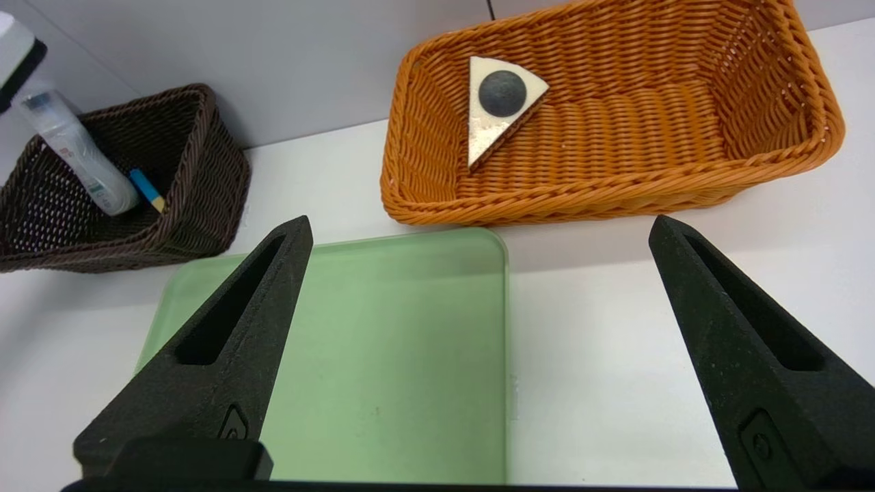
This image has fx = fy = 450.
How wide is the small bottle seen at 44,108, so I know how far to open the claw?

Best guess: 0.037 m.

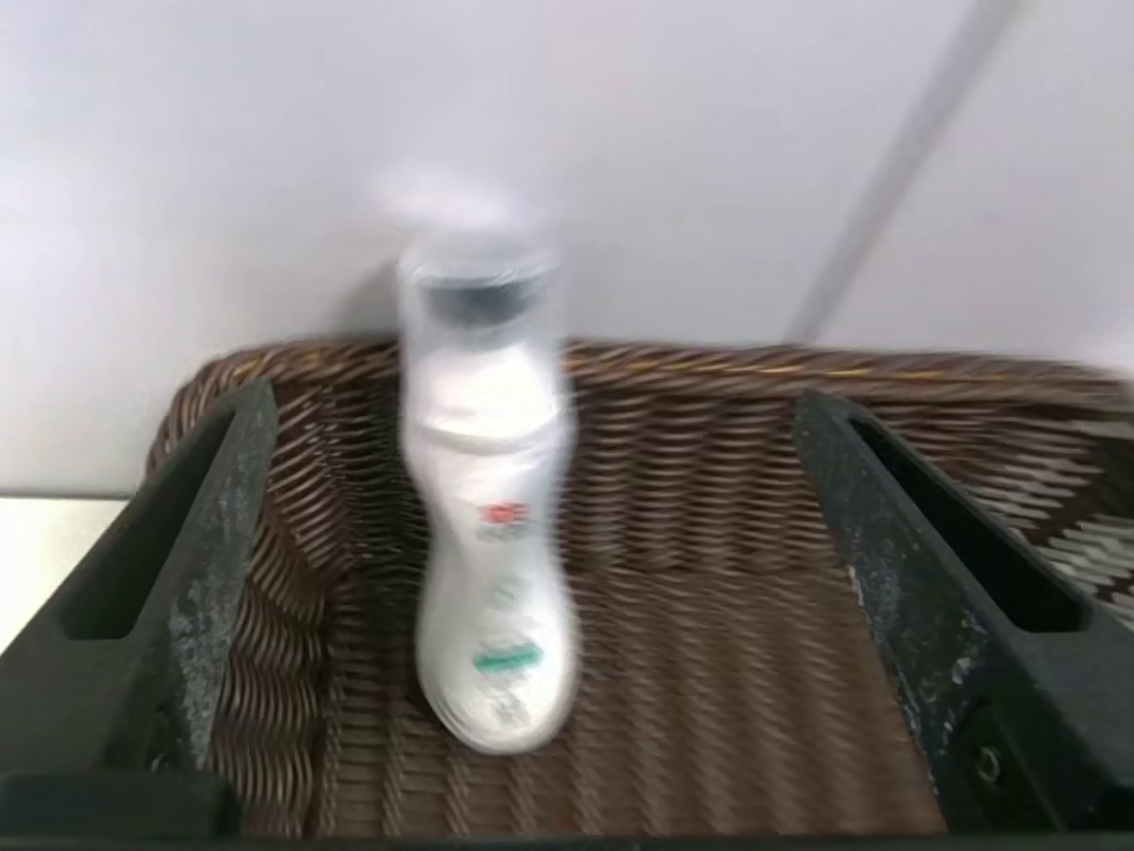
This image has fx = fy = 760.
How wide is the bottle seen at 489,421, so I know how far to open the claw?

Best guess: 0.037 m.

